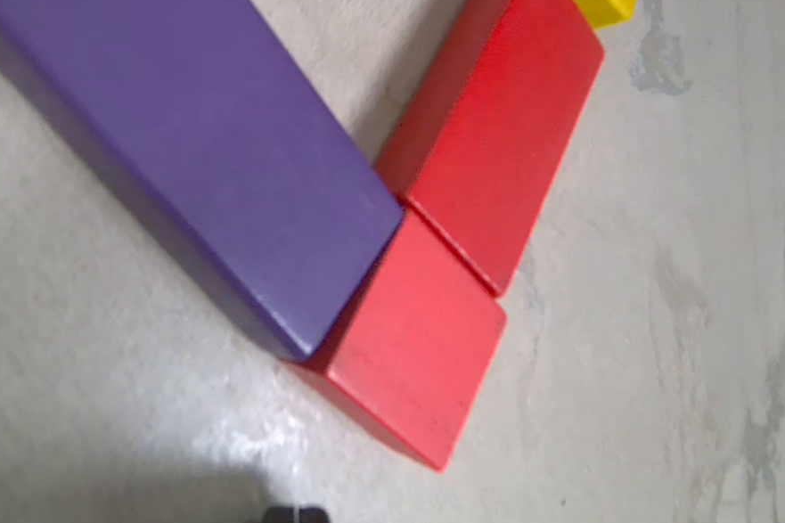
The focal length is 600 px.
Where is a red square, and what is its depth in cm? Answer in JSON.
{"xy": [411, 340], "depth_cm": 9.6}
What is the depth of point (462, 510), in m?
0.121
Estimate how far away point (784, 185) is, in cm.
22.0
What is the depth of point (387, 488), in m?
0.111
